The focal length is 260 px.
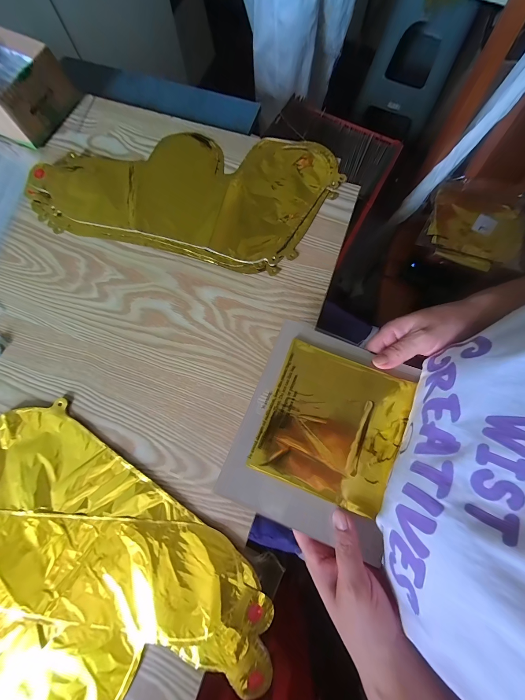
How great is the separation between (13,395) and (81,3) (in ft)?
4.851

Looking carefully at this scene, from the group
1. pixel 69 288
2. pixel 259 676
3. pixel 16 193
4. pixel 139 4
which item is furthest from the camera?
pixel 139 4

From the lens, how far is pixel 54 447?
12.68 inches

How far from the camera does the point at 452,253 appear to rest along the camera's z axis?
2.193ft

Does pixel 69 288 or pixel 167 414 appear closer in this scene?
pixel 167 414

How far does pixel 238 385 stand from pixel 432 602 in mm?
245

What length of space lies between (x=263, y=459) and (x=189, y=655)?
219mm

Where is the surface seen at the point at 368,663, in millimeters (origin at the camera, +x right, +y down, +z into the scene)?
(84, 246, 206)

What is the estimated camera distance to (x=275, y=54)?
2.750 feet

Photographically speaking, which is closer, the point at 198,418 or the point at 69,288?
the point at 198,418

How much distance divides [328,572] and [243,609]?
0.376 ft

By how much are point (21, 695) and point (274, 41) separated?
1.441 meters

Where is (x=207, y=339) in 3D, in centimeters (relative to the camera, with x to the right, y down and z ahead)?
(-7.3, -1.4, 35.0)

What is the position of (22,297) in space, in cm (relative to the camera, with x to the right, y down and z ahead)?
(-34.3, -7.5, 37.3)

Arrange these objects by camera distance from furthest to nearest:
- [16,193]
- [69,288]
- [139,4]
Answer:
[139,4] > [16,193] > [69,288]

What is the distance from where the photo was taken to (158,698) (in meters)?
0.264

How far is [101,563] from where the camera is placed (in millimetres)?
289

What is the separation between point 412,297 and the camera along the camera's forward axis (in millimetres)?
734

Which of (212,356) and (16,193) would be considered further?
(16,193)

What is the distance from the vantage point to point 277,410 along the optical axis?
0.866 feet

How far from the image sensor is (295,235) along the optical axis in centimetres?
38.1

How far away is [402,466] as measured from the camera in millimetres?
212

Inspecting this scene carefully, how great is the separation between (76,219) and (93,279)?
10.9 centimetres
